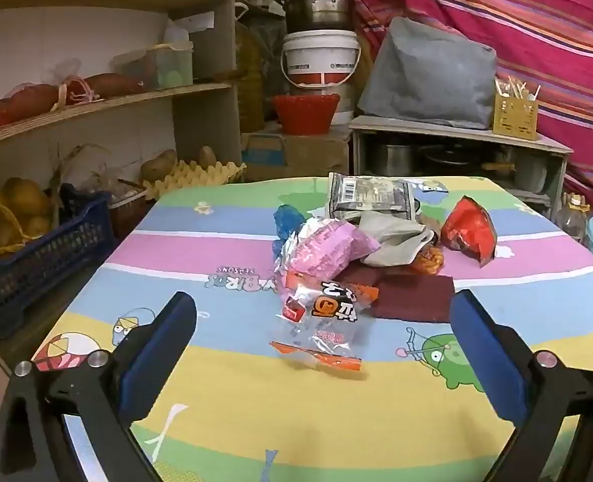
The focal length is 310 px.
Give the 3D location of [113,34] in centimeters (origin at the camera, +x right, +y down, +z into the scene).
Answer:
(-53.9, -55.8, 61.7)

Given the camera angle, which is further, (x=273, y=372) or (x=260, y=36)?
(x=260, y=36)

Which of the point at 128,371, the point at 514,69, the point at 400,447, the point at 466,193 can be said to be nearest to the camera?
the point at 128,371

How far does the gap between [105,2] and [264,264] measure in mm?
810

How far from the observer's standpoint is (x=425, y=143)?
1005 millimetres

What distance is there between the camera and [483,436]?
15.8 cm

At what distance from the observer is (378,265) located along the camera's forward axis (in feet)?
0.98

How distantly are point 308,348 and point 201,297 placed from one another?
0.15 meters

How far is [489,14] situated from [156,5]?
123.6 cm

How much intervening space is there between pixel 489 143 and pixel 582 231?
621 millimetres

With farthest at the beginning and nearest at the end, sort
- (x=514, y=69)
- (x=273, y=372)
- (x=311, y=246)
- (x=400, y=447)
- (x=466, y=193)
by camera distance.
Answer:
(x=514, y=69) > (x=466, y=193) > (x=311, y=246) > (x=273, y=372) > (x=400, y=447)

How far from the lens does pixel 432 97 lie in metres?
0.88

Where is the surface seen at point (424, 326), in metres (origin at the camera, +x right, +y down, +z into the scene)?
(0.118, 0.083, 0.267)

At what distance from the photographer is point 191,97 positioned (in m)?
0.92

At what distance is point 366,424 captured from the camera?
0.19 metres

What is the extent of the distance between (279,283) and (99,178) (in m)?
0.56

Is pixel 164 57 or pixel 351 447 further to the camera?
pixel 164 57

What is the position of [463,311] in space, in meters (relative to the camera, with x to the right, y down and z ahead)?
(0.058, 0.026, 0.096)

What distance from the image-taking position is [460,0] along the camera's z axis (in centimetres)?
83.5

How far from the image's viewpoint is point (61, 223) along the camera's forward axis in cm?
54.9

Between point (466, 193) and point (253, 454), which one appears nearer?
point (253, 454)

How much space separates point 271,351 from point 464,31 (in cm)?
134.3

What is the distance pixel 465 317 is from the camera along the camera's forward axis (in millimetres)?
95
